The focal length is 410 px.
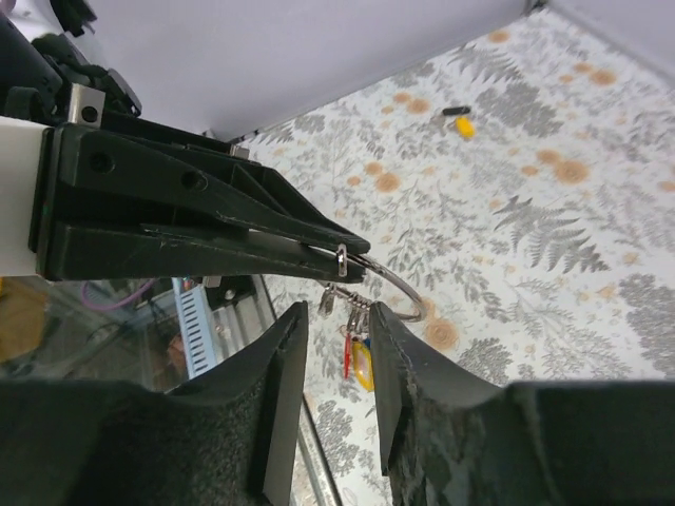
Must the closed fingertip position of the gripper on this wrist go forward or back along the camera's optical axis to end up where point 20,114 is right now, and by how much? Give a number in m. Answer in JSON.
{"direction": "forward", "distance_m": 0.034}

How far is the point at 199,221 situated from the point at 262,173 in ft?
0.186

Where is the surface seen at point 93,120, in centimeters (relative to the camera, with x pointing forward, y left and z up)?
(15.9, 9.6, 5.3)

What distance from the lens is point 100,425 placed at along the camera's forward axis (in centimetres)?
3.2

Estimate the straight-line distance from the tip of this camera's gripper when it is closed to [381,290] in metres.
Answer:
0.408

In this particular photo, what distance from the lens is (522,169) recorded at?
61.1 centimetres

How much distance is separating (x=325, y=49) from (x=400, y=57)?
0.520ft

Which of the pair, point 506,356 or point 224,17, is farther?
point 224,17

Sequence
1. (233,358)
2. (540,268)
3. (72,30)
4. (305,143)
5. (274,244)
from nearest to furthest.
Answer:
(233,358)
(274,244)
(72,30)
(540,268)
(305,143)

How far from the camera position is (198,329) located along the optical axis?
57.8 centimetres

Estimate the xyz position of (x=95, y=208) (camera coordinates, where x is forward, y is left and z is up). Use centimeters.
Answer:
(15.2, 9.1, 1.8)

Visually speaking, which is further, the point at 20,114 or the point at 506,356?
the point at 506,356

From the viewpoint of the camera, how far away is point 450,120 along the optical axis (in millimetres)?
695

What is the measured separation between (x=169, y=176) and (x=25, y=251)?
0.184 ft

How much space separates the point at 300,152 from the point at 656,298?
22.06 inches

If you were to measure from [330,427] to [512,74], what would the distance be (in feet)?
2.167

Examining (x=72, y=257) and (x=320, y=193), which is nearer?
(x=72, y=257)

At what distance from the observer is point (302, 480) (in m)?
0.449

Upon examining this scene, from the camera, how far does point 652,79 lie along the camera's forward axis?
0.653 metres

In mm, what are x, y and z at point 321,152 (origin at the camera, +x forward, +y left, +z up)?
(720, 35, 184)

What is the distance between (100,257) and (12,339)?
72.2cm

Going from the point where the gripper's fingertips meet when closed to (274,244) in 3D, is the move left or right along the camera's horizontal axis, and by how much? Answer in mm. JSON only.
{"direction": "left", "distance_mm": 29}

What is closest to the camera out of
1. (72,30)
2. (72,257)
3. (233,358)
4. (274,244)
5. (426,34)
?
(233,358)

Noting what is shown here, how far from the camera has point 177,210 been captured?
6.59 inches

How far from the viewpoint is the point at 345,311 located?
0.546 m

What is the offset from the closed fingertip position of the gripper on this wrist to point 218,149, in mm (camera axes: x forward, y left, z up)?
(60, 61, 74)

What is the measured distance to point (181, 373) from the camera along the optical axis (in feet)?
1.838
